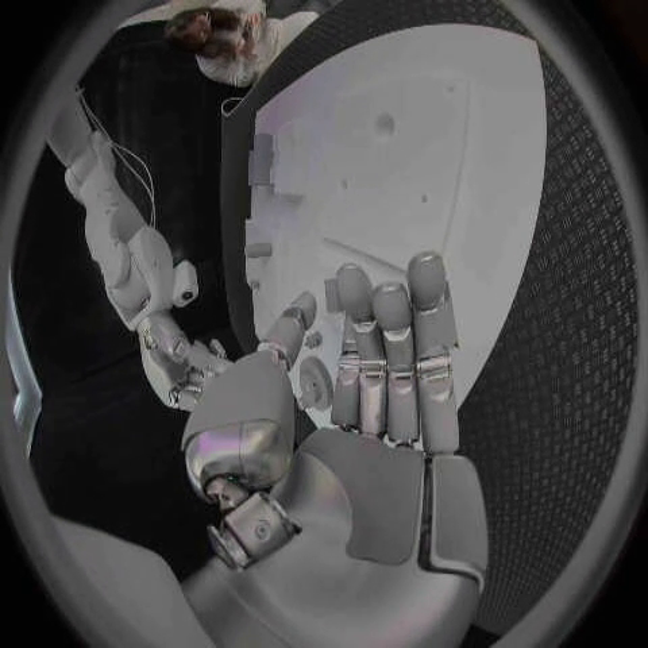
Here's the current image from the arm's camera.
Estimate the distance between the camera and pixel (x=284, y=186). Answer in mm. Pixel (x=284, y=186) sits about 179 millimetres away.
Which of the two, pixel (x=479, y=428) or pixel (x=280, y=142), is further from the camera? I think pixel (x=280, y=142).
With pixel (x=327, y=209) as zero, what's the depth of pixel (x=254, y=249) in mm? About 60 millimetres further away.
What's the as-the-crow-flies distance from pixel (x=479, y=428) to pixel (x=284, y=186) in mm? I get 255 millimetres.
Which is at less depth: pixel (x=317, y=393) or pixel (x=254, y=192)? Pixel (x=317, y=393), I think.
Roughly how far is pixel (x=280, y=142) from pixel (x=317, y=393) in the actual scene in mm? ~248 millimetres
